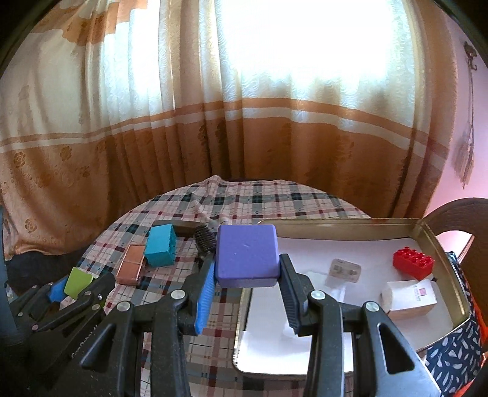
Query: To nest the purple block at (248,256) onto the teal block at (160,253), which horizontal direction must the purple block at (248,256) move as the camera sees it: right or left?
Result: left
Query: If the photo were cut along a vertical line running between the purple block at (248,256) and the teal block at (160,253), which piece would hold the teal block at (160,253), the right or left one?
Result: left
